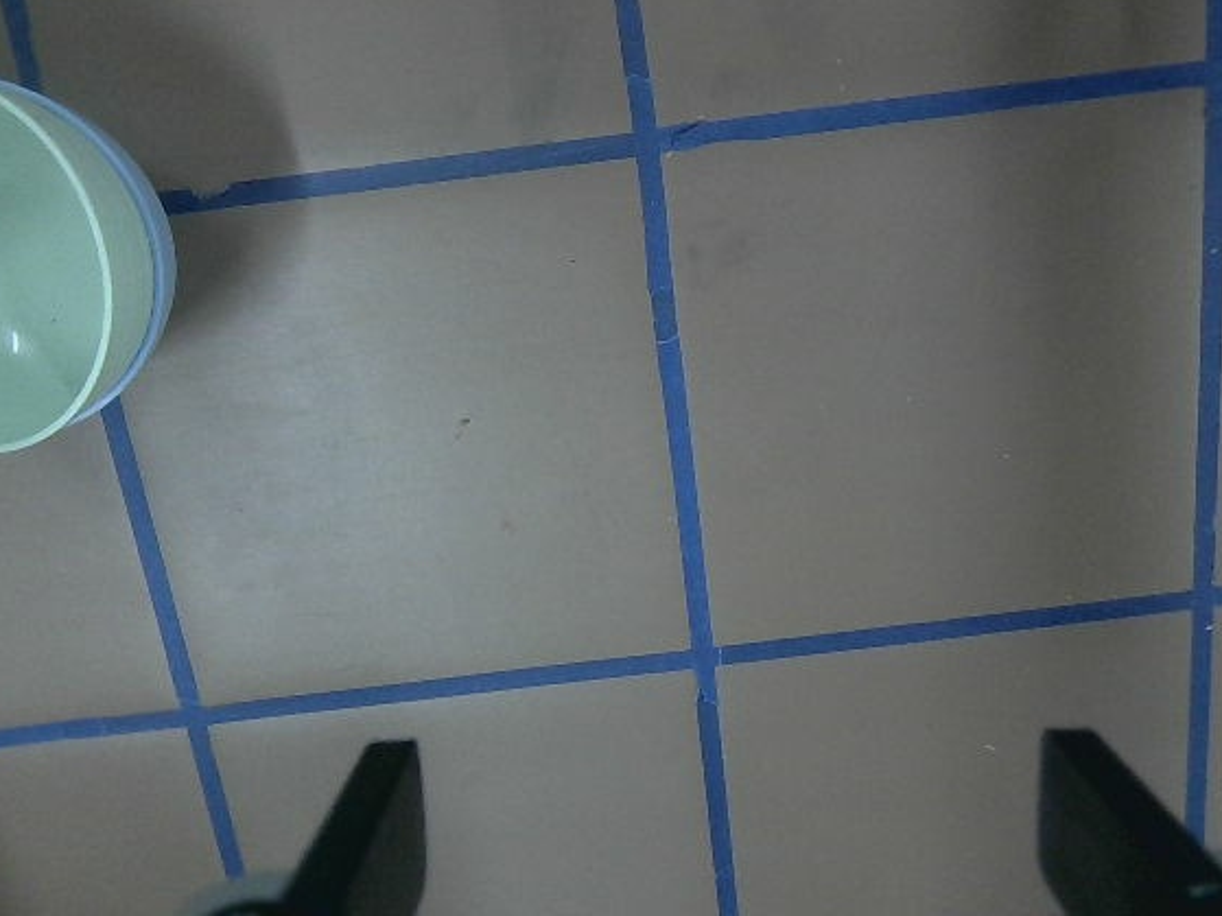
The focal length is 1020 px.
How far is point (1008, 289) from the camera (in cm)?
43.7
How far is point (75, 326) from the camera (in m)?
0.421
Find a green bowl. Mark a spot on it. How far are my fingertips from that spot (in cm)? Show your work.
Where the fingertips would meet: at (724, 757), depth ~ 16.0 cm
Green bowl: at (49, 250), depth ~ 41.9 cm
Ahead = object depth - fingertip depth = 41.9 - 16.0 = 25.9 cm
Right of the fingertips ~ -26.0 cm
Down from the fingertips ~ -11.6 cm
Total distance = sqrt(ahead**2 + right**2 + down**2) = sqrt(25.9**2 + (-26.0)**2 + (-11.6)**2) = 38.5 cm
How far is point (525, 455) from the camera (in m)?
0.453
